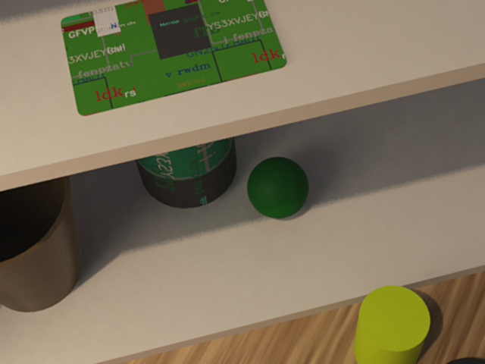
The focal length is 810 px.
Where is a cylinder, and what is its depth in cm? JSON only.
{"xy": [391, 327], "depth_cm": 44.4}
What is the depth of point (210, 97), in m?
0.320
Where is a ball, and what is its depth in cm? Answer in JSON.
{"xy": [277, 187], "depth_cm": 49.8}
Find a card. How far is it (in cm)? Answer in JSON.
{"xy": [165, 49], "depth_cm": 33.3}
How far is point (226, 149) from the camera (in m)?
0.503
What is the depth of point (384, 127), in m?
0.562
